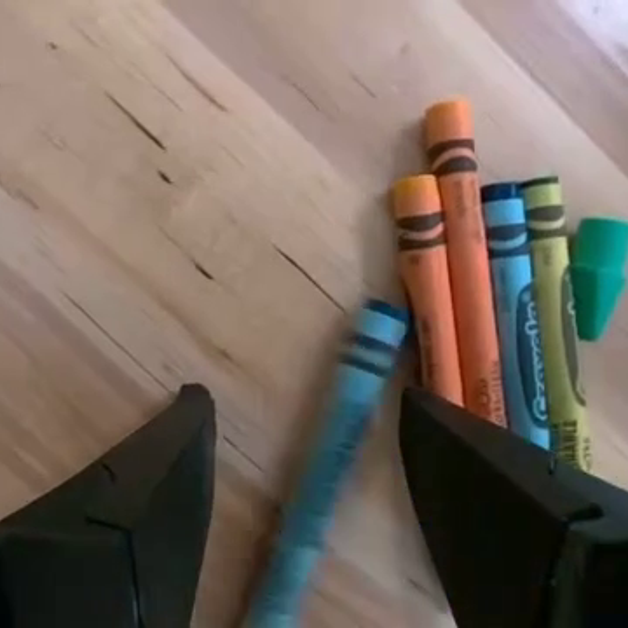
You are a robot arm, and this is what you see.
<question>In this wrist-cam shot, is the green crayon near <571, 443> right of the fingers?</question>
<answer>yes</answer>
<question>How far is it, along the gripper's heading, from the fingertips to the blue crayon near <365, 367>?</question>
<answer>approximately 5 millimeters</answer>
